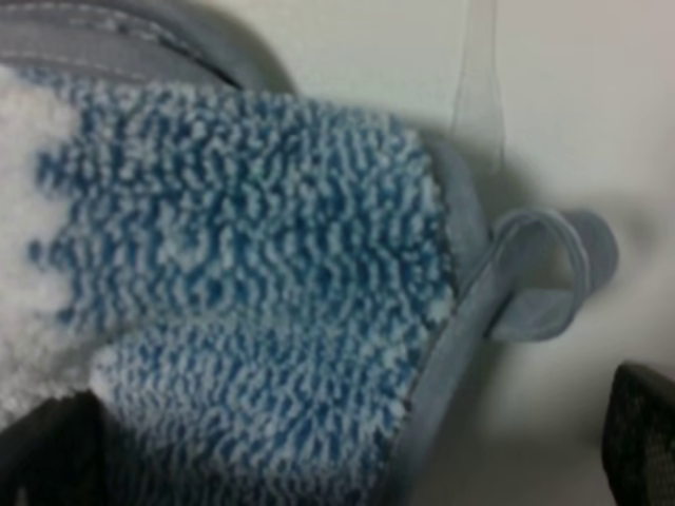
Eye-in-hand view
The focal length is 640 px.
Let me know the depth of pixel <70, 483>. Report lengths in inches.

3.7 in

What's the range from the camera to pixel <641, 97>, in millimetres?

107 mm

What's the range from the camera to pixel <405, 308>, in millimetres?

89 mm

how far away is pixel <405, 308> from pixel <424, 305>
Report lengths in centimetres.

0.3 cm

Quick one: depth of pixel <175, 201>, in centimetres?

8.3 cm

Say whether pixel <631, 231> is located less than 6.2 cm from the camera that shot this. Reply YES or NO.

NO

